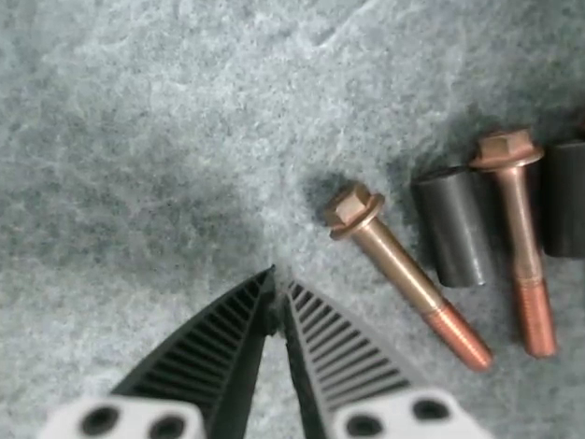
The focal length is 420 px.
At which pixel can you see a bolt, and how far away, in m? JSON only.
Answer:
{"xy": [404, 276], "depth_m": 0.133}

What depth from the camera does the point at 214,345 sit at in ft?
0.318

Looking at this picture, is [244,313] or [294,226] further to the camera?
[294,226]

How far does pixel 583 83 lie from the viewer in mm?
129

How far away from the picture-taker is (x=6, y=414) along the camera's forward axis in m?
0.156

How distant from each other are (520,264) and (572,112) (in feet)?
0.163

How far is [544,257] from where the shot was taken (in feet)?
0.452

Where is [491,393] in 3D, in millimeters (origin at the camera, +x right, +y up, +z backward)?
(68, -60, -145)

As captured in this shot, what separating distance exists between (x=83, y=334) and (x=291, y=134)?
102 millimetres

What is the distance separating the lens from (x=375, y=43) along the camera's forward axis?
131 millimetres

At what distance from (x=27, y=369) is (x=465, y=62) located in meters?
0.184

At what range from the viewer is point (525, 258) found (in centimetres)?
13.0

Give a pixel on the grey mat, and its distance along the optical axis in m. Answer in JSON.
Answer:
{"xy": [134, 135], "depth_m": 0.140}

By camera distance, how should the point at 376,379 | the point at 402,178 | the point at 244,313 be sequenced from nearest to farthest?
the point at 376,379, the point at 244,313, the point at 402,178

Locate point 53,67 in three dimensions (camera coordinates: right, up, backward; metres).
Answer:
(-0.078, 0.050, -0.138)

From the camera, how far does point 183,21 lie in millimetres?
134

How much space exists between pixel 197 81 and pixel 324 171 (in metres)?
0.050

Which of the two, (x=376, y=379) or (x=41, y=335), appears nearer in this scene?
(x=376, y=379)

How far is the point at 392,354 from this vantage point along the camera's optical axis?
9.0 cm
